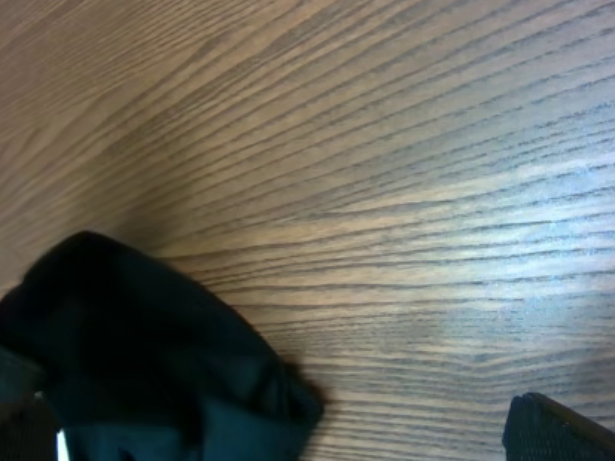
- camera-to-pixel (23, 417) distance: 80mm
- pixel (599, 95)/pixel (322, 188) closer to camera: pixel (599, 95)
- real distance pixel (23, 417) to pixel (474, 31): 216mm
- pixel (474, 31) z-depth: 214mm
- estimated 3D distance, pixel (343, 64) to pixel (599, 95): 113mm
